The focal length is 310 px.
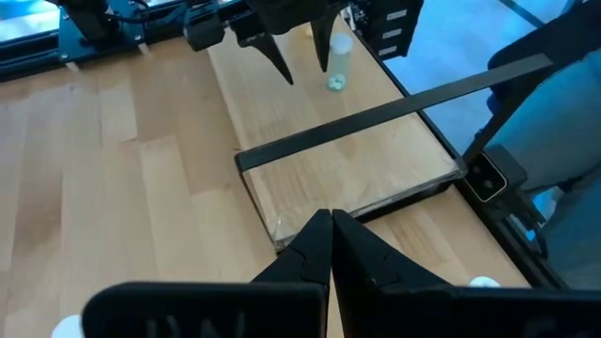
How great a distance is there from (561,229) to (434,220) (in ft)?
1.546

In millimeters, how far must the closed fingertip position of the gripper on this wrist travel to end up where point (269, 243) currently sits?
217

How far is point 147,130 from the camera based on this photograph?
0.399 metres

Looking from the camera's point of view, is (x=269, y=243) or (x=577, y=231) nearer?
(x=269, y=243)

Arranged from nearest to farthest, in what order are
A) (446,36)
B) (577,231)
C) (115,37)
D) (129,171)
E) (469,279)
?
1. (469,279)
2. (129,171)
3. (115,37)
4. (577,231)
5. (446,36)

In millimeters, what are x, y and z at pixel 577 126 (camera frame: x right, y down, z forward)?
(557, -93, 609)

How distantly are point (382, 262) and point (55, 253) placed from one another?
0.378m

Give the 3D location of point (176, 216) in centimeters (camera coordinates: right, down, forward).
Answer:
(-14.0, 4.9, 33.4)

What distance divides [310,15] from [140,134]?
0.288 meters

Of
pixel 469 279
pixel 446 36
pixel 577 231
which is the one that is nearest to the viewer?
pixel 469 279

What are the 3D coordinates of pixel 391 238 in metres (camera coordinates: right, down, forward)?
(0.091, 0.069, 0.314)

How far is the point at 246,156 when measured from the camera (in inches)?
6.07

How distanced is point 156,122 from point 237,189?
159 millimetres

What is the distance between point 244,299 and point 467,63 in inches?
77.26

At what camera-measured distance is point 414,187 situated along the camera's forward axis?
29.6 centimetres

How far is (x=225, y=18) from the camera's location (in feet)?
0.874

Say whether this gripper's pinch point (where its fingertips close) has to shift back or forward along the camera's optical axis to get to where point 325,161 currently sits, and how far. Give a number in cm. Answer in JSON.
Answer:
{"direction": "forward", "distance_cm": 20.4}

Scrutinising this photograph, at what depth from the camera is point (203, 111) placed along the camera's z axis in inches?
16.34

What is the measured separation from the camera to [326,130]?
161mm

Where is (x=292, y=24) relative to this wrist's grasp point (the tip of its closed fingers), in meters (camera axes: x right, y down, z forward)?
(-0.018, -0.127, 0.112)

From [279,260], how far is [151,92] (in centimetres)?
44.7

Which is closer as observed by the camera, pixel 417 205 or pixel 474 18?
pixel 417 205

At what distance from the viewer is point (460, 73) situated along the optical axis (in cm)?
162.1

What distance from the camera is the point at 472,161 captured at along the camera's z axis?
0.313 meters

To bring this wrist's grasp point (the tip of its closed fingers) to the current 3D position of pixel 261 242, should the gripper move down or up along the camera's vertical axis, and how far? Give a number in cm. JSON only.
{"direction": "down", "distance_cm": 5.4}

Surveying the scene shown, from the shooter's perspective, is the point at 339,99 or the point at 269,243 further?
the point at 339,99

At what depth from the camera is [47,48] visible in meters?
0.484
